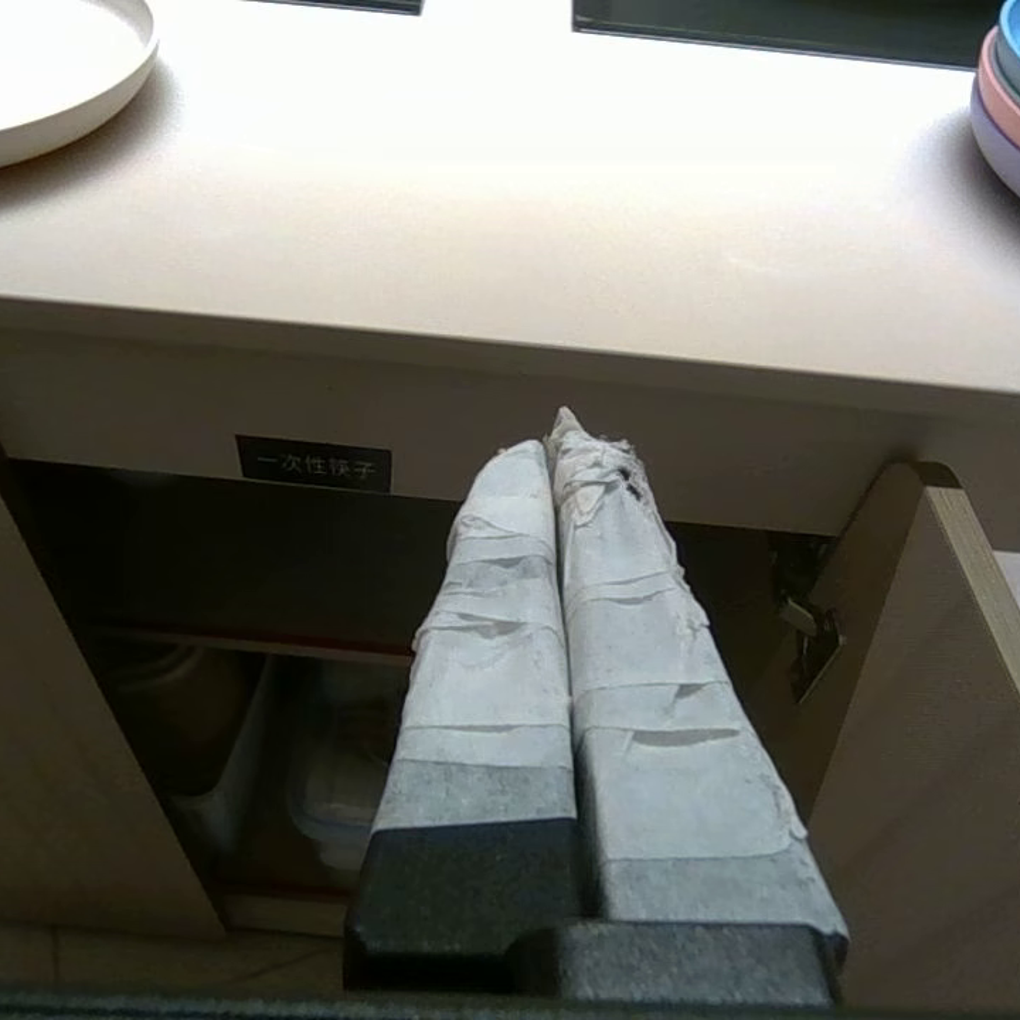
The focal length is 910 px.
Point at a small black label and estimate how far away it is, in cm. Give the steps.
Position in the image: (315, 462)
Edge pixels: (238, 456), (391, 472)
Span in pixels = √((391 - 238)² + (472 - 456)²) = 154 px
Physical span ≈ 7.0 cm
Depth = focal length · physical span / span in pixels = 910 · 7.0 / 154 = 41.4 cm
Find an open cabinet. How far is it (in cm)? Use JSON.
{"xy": [233, 565], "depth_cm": 71.0}
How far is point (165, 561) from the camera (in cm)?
70.6
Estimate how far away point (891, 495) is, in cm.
37.9
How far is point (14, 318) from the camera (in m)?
0.34
